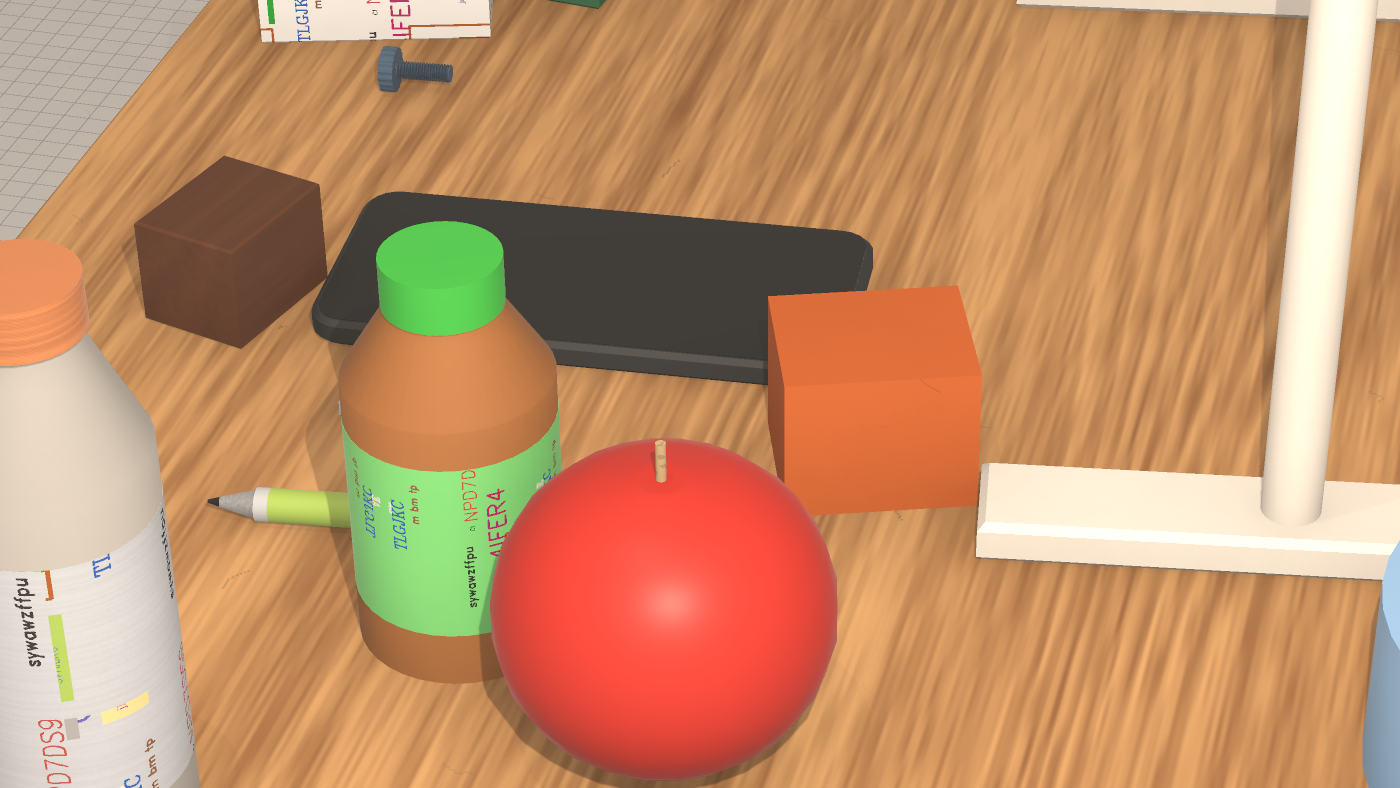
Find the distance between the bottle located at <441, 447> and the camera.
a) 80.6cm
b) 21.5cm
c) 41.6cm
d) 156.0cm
a
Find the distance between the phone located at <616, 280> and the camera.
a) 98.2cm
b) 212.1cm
a
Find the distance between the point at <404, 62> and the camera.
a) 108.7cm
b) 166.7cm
a
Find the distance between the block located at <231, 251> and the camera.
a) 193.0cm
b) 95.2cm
b
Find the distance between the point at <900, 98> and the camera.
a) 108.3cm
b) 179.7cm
a
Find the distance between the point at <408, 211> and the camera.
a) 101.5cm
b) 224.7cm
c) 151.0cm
a
